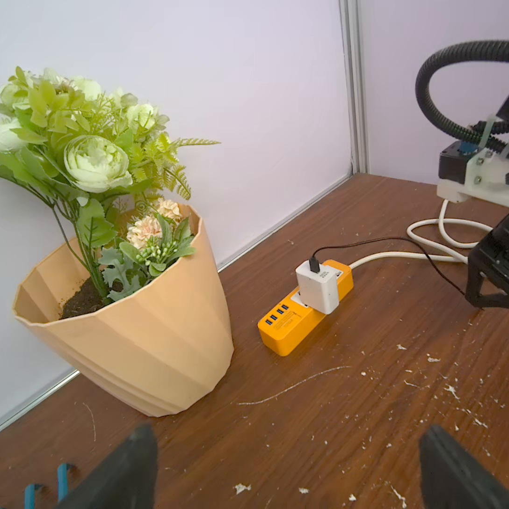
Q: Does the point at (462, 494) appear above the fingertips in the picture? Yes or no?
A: no
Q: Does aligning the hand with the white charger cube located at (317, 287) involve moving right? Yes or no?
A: yes
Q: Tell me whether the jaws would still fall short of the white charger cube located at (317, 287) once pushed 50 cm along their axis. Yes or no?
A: no
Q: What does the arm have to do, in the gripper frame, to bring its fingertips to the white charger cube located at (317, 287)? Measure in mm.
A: right: 41 mm / down: 127 mm / forward: 270 mm
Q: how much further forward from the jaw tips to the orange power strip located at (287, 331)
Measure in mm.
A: approx. 251 mm
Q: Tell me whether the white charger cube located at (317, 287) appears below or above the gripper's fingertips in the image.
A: above
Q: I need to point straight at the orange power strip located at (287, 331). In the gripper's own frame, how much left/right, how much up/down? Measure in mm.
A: right: 4 mm / down: 176 mm
